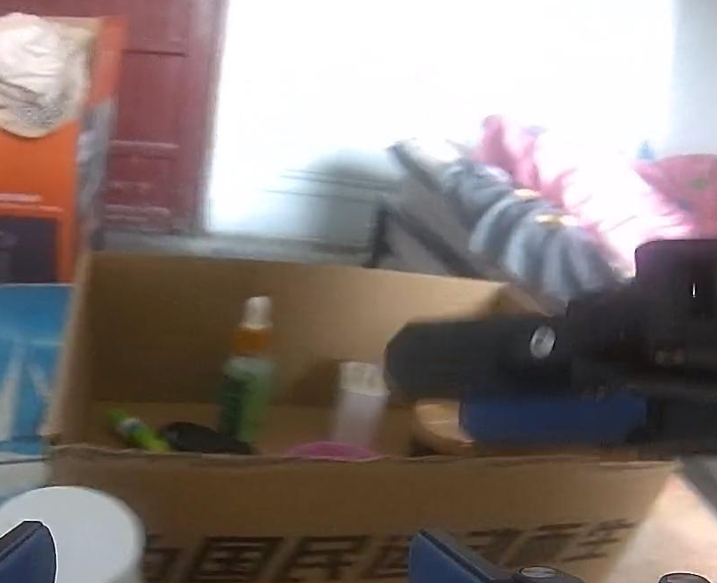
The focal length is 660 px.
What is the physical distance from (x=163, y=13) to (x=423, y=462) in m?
1.92

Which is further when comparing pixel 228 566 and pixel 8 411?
pixel 8 411

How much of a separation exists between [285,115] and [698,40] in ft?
5.96

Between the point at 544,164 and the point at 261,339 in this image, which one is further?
the point at 544,164

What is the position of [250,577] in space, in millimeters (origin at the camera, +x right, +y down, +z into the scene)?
(-42, 118, 256)

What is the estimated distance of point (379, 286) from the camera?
0.46 m

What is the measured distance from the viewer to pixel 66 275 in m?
1.29

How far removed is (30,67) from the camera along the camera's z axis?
1196 millimetres

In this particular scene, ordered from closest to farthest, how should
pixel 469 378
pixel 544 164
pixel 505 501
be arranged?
pixel 469 378 → pixel 505 501 → pixel 544 164

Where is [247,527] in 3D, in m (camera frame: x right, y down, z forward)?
(-0.041, 0.091, 0.243)

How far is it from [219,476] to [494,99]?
220.8cm

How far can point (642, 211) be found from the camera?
96.7cm

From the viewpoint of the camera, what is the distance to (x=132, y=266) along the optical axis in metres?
0.40

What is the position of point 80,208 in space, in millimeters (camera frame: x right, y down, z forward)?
(-565, -183, 1288)

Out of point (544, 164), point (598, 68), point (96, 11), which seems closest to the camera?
point (544, 164)

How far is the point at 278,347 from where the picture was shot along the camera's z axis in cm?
44.9

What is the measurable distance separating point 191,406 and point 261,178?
176.2 centimetres

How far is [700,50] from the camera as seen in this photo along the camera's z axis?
2433 mm

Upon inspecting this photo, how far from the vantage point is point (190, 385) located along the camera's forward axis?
17.25 inches

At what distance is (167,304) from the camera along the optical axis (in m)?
0.41

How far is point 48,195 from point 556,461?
119.3 centimetres

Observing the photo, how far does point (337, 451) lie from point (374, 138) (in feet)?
6.21

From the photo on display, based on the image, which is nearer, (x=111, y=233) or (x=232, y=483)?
(x=232, y=483)
